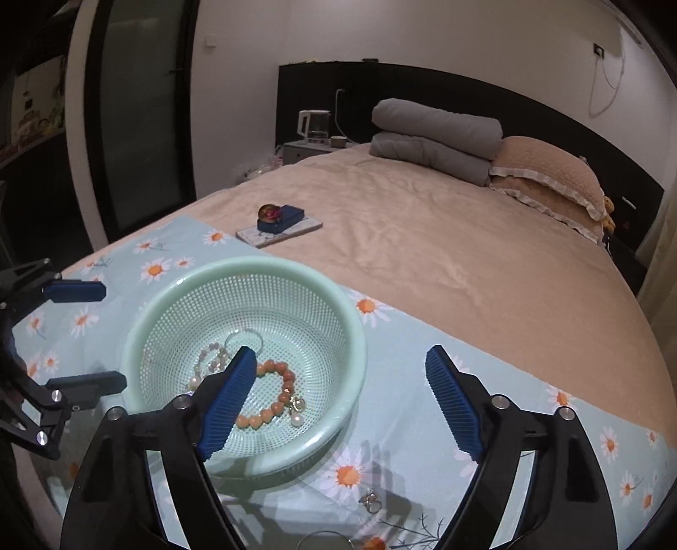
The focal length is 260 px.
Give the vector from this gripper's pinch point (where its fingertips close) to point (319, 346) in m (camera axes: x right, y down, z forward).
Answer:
(-0.020, 0.031, 0.134)

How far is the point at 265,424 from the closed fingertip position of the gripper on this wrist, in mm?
134

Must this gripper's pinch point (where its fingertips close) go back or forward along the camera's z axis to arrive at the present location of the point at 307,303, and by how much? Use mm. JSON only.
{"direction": "forward", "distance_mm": 132}

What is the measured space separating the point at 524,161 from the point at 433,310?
1.119m

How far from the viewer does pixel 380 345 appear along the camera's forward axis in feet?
0.929

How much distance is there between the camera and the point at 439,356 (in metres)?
0.099

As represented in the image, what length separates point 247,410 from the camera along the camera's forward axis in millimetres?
210

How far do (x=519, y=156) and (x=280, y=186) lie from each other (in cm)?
110.0

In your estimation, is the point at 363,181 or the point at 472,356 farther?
the point at 363,181

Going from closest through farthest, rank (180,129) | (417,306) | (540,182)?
(417,306)
(540,182)
(180,129)

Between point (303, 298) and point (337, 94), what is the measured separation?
1783 millimetres

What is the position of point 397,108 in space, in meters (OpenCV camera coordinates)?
(0.286, -0.833, 1.037)

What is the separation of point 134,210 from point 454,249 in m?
1.683

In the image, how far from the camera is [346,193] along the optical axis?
26.69 inches

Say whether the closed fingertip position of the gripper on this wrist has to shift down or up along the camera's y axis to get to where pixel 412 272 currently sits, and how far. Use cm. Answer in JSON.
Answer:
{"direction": "up", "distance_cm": 5.1}

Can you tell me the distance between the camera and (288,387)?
22.7 centimetres

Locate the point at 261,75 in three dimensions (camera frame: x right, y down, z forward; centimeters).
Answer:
(-58.9, -158.9, 148.2)

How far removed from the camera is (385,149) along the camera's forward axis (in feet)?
3.749

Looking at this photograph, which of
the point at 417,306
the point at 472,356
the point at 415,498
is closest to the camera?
the point at 415,498

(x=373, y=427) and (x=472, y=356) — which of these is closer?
(x=373, y=427)

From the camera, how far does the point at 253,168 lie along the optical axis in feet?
6.291

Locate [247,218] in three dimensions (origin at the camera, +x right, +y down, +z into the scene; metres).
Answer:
(-0.192, -0.133, 0.520)

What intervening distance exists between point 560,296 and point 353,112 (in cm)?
168.3

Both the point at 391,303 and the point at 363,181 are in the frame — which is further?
the point at 363,181

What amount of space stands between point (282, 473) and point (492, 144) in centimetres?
132.2

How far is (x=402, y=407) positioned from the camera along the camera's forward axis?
0.741 ft

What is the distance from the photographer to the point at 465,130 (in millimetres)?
940
